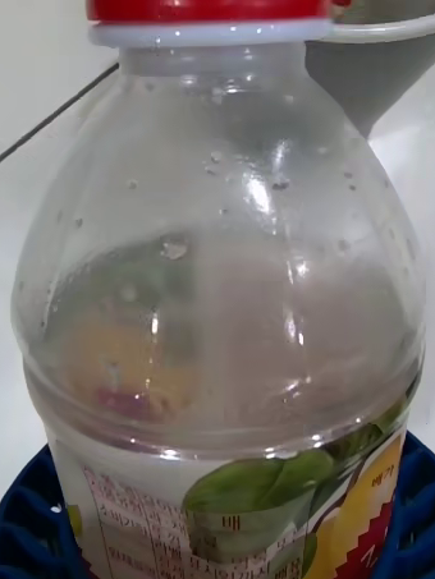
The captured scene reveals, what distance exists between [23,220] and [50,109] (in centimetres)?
9.6

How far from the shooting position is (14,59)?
419 mm

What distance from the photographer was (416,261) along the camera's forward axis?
39.4 cm

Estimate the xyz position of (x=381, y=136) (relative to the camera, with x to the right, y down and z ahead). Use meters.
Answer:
(0.135, -0.127, 0.402)

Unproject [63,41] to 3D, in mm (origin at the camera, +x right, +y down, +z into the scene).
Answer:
(-130, -209, 417)

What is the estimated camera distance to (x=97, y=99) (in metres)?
0.412

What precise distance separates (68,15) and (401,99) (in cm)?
28.8

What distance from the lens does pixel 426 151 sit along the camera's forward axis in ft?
1.312

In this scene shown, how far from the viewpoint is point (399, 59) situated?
0.370 metres

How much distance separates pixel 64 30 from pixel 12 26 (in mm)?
46

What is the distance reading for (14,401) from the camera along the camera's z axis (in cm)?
40.2

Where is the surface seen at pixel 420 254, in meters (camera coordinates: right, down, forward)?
(0.163, -0.028, 0.395)

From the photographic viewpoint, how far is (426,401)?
389 millimetres

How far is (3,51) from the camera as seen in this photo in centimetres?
42.0

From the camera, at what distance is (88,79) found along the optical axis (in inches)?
16.29
